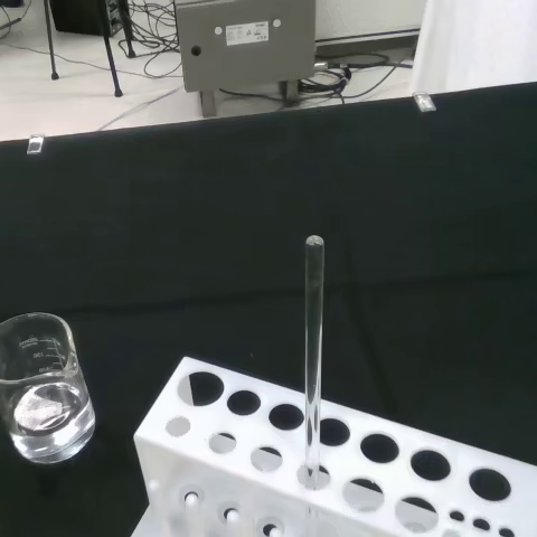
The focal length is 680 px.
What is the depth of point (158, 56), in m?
2.816
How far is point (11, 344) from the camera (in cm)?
51.0
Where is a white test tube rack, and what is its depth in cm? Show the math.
Pixel: (330, 453)
Opposite edges: (135, 446), (473, 446)
Apparent size = 473 − 135 = 338 px
Physical size ≈ 19.9 cm
Depth = focal length × physical size / apparent size = 680 × 19.9 / 338 = 40.0 cm
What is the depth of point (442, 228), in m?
0.679
